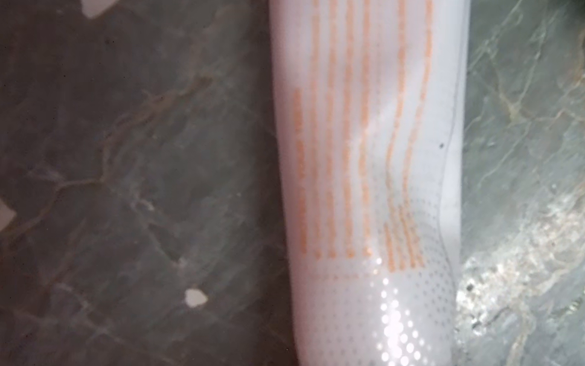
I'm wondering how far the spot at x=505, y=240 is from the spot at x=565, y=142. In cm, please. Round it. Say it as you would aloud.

three centimetres

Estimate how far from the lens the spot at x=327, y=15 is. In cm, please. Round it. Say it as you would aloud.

eight centimetres

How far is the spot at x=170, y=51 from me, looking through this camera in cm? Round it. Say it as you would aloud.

ten centimetres

